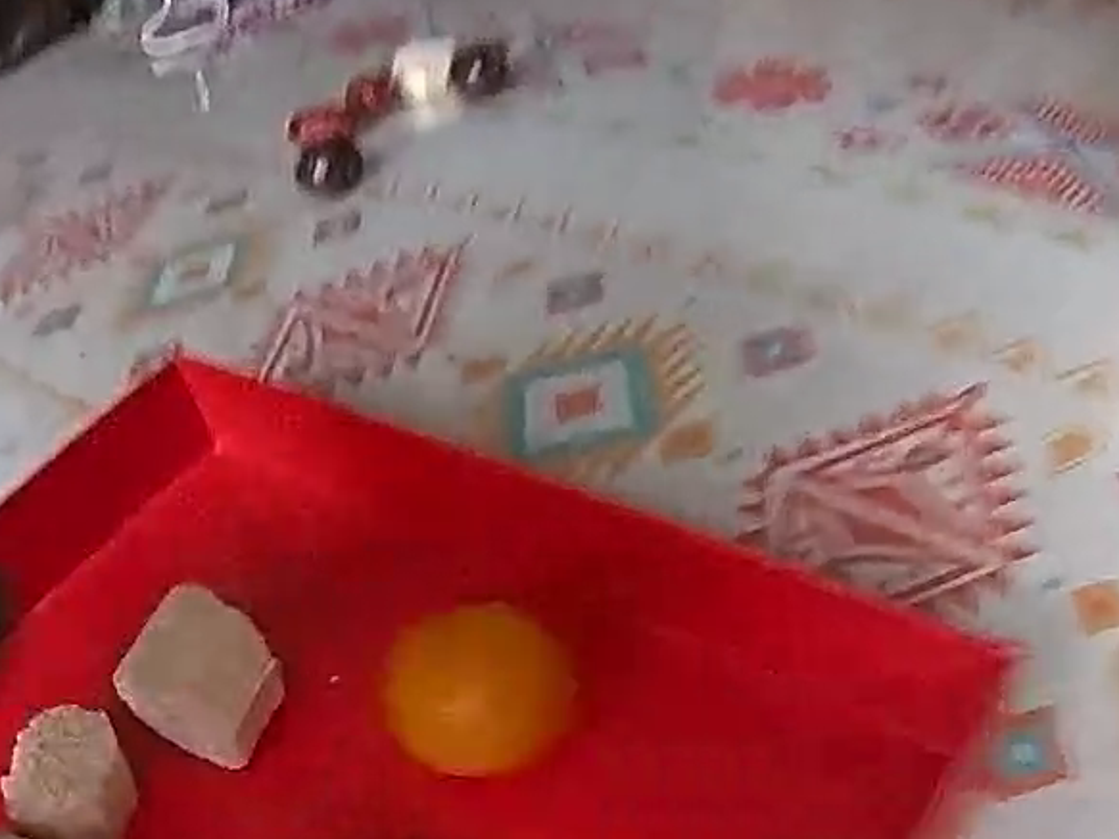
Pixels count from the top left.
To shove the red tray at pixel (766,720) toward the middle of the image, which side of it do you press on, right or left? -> right
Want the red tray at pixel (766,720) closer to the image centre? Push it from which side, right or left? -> right
